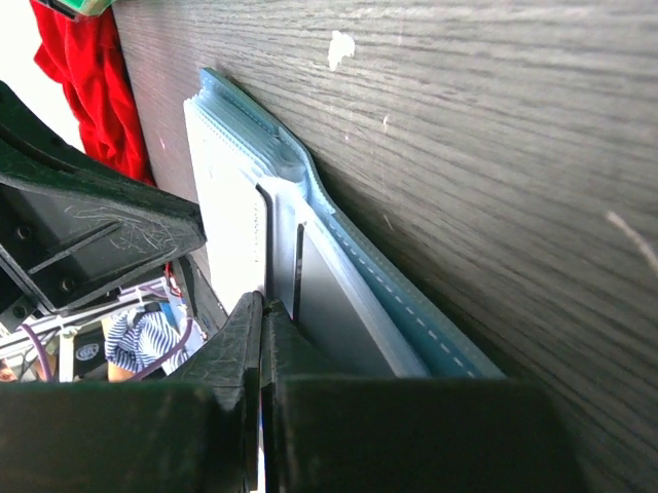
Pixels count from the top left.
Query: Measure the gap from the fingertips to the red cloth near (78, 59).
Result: About 341 millimetres.
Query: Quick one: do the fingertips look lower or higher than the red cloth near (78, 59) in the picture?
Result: Lower.
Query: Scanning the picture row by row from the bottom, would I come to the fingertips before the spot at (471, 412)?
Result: No.
